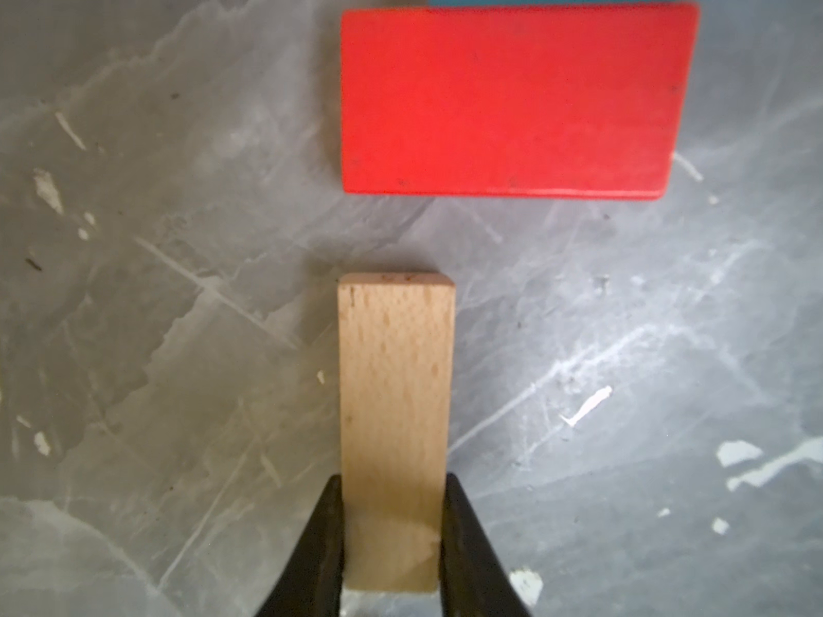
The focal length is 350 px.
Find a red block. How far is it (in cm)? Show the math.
Pixel: (532, 101)
Edge pixels: (341, 101), (683, 101)
Size in pixels = 683 - 341 = 342 px
True size ≈ 5.9 cm
Distance = focal length × true size / size in pixels = 350 × 5.9 / 342 = 6.0 cm
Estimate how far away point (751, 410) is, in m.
0.084
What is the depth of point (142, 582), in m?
0.119
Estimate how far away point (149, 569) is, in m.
0.117
